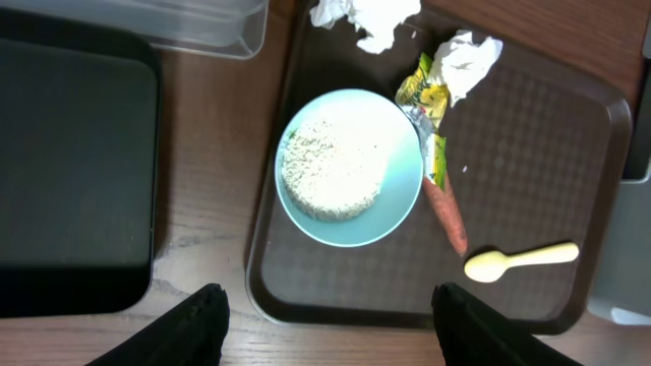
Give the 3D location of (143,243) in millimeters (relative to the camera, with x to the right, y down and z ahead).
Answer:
(-143, 46, 256)

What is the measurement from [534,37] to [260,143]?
0.310 meters

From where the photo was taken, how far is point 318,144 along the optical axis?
27.5 cm

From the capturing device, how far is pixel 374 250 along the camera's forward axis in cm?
31.6

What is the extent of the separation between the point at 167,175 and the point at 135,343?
216 millimetres

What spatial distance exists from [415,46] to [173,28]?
20.4cm

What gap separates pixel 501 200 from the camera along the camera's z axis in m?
0.354

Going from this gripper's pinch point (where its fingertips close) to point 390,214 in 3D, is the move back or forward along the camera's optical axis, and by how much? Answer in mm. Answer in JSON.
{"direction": "forward", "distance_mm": 181}

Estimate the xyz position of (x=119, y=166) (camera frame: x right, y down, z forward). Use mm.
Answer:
(-156, -13, 246)

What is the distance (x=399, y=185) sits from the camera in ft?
0.919

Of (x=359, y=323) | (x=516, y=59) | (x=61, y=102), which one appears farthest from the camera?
(x=516, y=59)

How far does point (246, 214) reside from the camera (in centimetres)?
27.8

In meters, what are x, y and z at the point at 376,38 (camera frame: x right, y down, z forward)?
(0.041, -0.122, 0.275)

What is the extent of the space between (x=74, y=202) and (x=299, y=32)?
0.710 ft

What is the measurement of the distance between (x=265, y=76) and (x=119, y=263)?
186 millimetres

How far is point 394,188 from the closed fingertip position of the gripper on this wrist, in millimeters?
200

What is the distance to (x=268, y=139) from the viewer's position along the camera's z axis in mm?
277

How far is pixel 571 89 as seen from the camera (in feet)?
1.202

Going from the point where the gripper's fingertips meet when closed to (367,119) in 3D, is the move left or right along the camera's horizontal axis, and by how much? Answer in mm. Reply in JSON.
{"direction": "right", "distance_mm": 35}

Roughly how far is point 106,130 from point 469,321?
0.267m

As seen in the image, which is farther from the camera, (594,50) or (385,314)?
(594,50)

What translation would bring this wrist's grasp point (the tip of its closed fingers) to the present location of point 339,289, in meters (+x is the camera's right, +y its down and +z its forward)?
(0.012, 0.065, 0.214)

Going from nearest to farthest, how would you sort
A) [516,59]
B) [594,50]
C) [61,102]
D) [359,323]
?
[61,102] < [359,323] < [516,59] < [594,50]

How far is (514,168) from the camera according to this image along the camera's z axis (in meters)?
0.354

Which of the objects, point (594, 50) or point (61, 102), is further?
point (594, 50)

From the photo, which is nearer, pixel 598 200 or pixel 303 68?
pixel 303 68

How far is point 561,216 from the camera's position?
0.382 metres
